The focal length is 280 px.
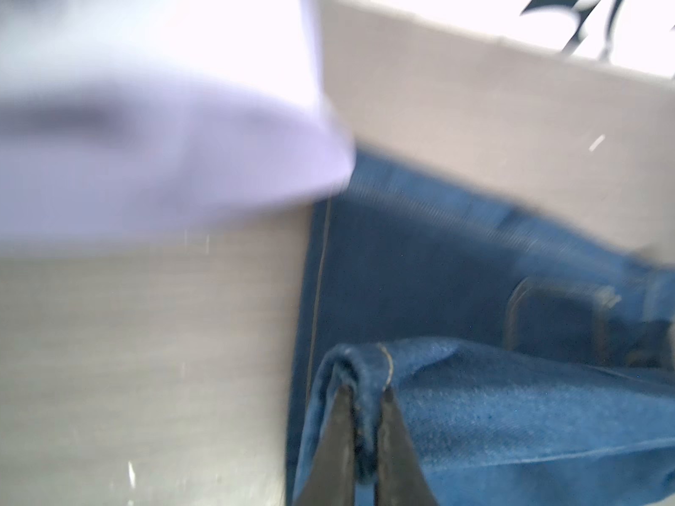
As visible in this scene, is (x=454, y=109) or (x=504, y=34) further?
(x=504, y=34)

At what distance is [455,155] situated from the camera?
0.278 metres

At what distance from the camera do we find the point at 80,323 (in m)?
0.204

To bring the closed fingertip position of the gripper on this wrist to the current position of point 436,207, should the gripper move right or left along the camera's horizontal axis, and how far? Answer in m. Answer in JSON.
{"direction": "right", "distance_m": 0.087}

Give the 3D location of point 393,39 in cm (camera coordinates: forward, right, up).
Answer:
(28.0, 5.8, 20.6)

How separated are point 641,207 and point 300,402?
1.494ft

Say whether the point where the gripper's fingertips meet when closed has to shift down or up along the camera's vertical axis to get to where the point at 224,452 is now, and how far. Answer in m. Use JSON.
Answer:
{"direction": "down", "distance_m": 0.084}

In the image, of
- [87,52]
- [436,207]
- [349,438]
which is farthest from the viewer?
[436,207]

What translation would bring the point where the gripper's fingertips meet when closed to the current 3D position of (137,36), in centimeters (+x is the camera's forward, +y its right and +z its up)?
(1.7, -8.3, 12.5)

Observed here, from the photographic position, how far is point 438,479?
8.28 inches

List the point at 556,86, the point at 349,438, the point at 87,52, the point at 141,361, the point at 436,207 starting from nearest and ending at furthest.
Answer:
the point at 349,438 < the point at 87,52 < the point at 141,361 < the point at 436,207 < the point at 556,86

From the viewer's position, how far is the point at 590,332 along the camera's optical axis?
27.2cm

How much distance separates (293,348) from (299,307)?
0.030 meters

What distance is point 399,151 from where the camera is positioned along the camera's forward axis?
264 millimetres

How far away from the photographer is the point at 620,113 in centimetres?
34.1

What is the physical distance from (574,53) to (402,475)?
0.539 metres

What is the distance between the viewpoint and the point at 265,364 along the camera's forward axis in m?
0.223

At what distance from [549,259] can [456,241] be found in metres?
0.108

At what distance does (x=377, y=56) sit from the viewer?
0.899 ft

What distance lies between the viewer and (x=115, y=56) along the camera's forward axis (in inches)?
4.39

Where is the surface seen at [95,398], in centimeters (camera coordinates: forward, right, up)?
(20.2, -15.6, -8.8)

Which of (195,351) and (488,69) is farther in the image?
(488,69)

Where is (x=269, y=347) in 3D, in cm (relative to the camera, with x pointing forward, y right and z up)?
(22.5, -5.1, -6.7)

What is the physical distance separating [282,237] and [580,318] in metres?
0.304

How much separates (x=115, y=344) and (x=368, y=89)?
0.914 ft

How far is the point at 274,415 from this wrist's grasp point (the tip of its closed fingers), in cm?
15.1

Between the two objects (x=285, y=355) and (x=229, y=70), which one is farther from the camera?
(x=285, y=355)
